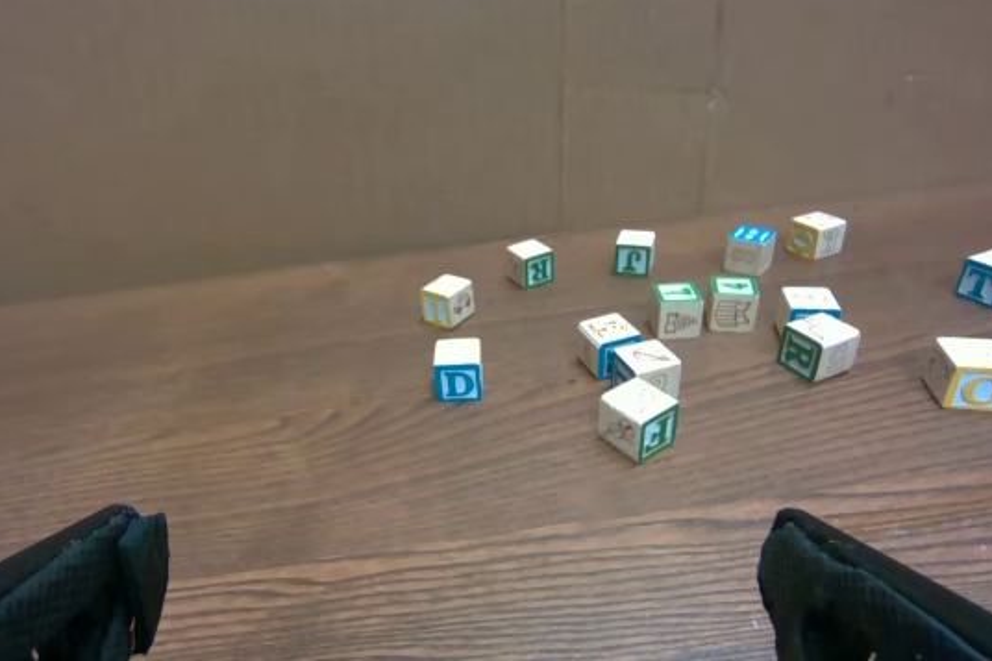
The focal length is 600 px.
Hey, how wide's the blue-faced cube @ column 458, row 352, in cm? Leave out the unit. 2.9
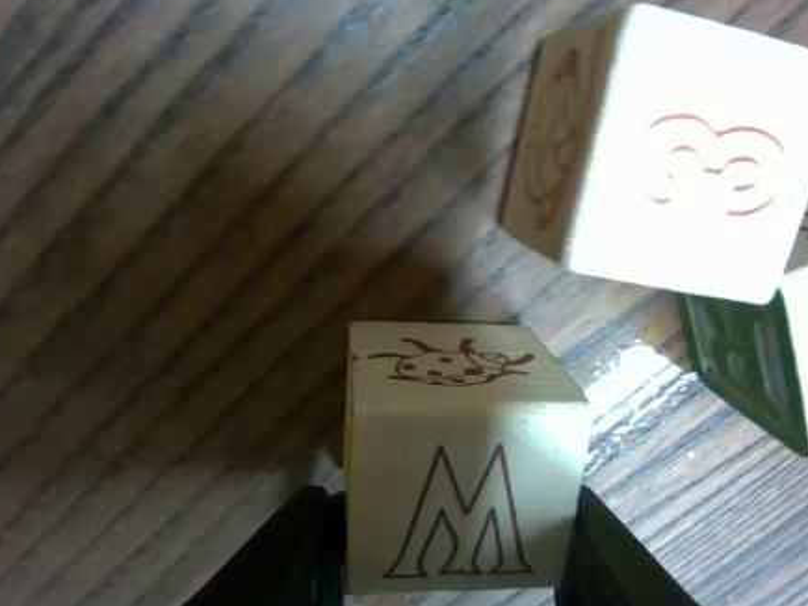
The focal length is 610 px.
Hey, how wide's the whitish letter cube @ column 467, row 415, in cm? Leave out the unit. 3.1
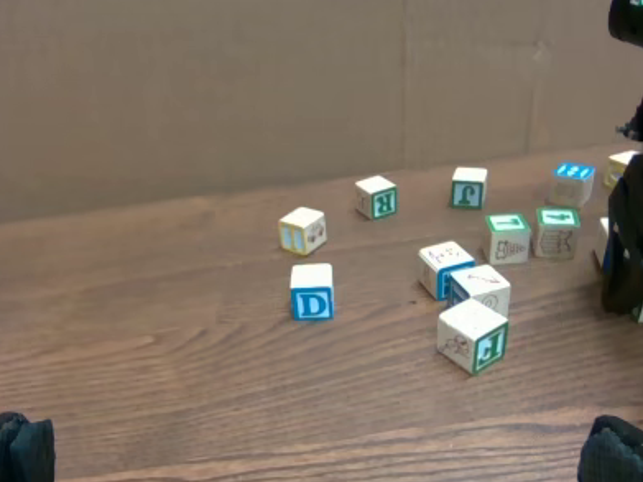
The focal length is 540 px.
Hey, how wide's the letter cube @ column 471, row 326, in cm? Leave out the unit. 4.7
